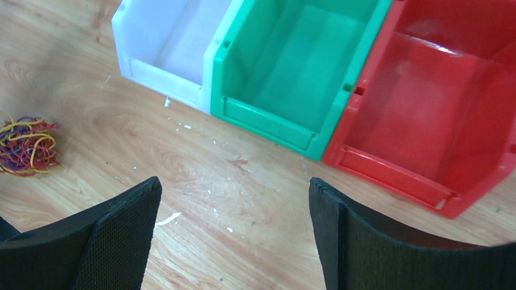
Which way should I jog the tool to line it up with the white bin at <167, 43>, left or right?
Left
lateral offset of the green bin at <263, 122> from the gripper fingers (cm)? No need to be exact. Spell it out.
Right: two centimetres
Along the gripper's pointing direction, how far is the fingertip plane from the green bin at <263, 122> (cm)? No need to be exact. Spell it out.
Twelve centimetres
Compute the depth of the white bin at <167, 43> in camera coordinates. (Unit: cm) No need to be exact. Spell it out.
Thirty-six centimetres
